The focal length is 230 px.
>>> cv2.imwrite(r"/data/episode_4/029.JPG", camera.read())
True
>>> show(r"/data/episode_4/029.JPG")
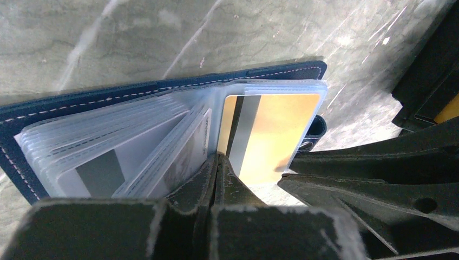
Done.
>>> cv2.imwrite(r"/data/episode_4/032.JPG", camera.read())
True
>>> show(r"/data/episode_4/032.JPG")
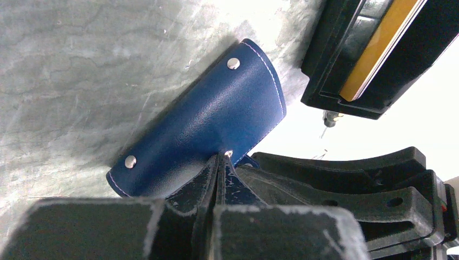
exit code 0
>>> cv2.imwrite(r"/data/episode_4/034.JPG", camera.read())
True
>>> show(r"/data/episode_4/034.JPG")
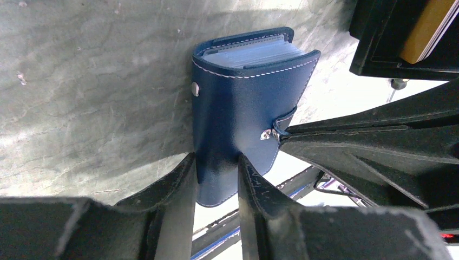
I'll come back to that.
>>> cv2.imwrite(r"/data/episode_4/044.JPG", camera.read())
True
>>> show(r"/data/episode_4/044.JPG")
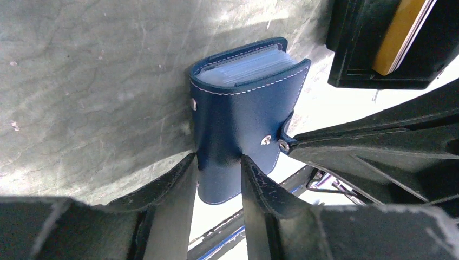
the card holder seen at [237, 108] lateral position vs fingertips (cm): 1.1 to the right
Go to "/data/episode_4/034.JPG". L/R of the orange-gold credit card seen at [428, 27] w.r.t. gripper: right
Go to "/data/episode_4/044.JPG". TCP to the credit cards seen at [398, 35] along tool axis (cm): 5.6
